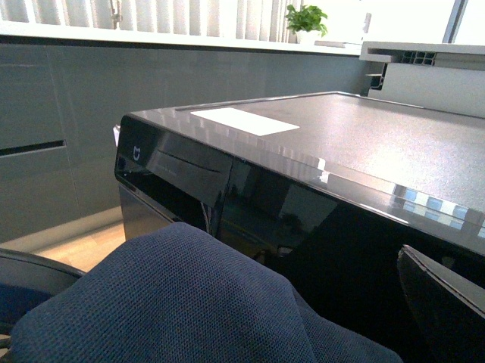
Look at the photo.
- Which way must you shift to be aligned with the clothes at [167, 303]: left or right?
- left
